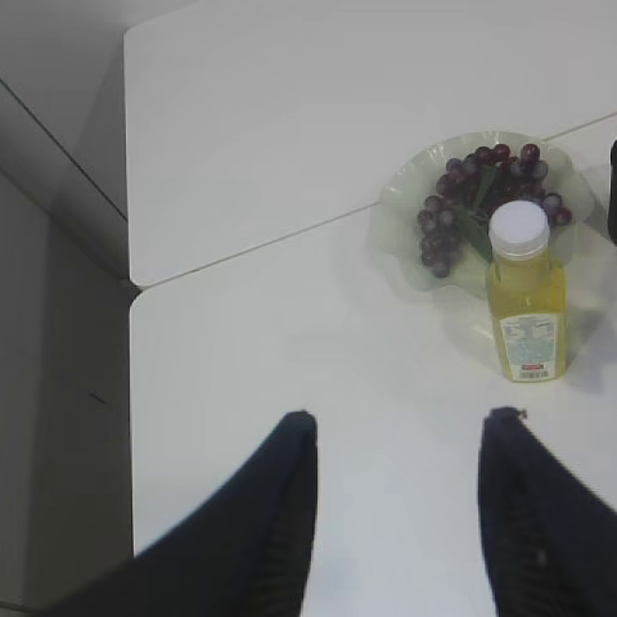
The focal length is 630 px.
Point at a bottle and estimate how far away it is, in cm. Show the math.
Pixel: (526, 283)
Endpoints: (487, 292), (564, 290)
Apparent size = √((564 - 487)² + (292 - 290)²) = 77 px
True size ≈ 5.7 cm
Distance from the camera = focal length × true size / apparent size = 630 × 5.7 / 77 = 46.6 cm
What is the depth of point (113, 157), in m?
1.323
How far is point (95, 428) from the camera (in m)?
1.244
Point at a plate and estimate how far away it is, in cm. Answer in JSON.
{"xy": [393, 232], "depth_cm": 67.1}
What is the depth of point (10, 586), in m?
0.887
